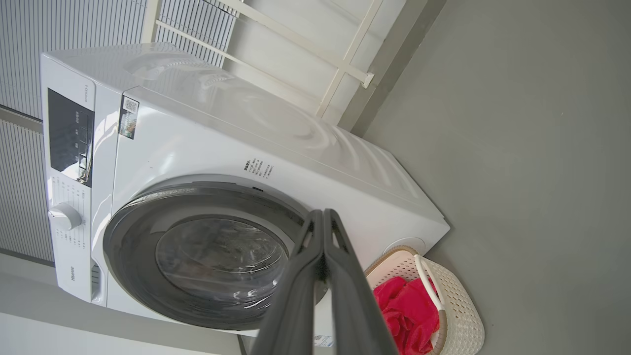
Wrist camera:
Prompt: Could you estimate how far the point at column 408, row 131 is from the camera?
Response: 967 millimeters

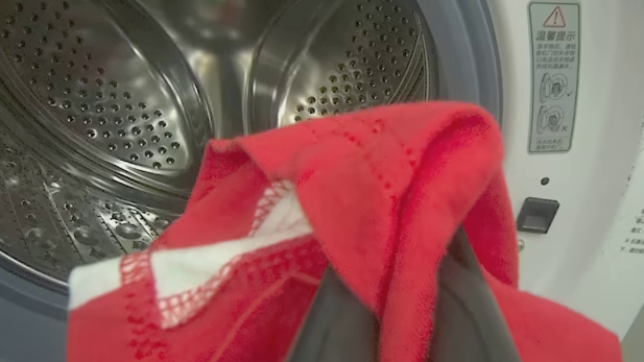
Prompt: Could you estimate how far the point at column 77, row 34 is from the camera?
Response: 575 millimeters

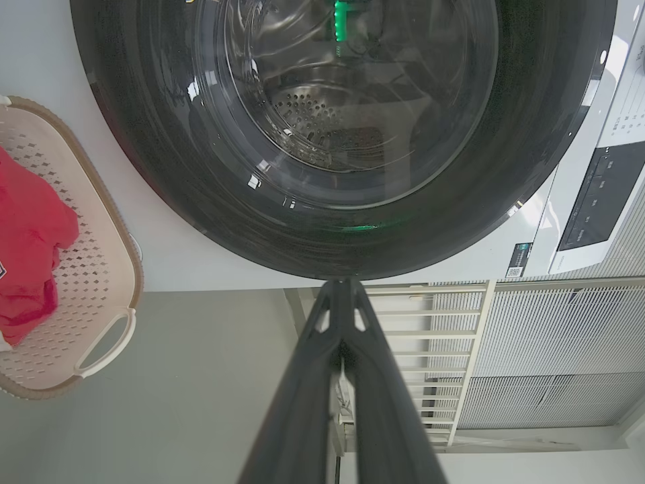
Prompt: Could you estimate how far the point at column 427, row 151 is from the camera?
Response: 402 millimeters

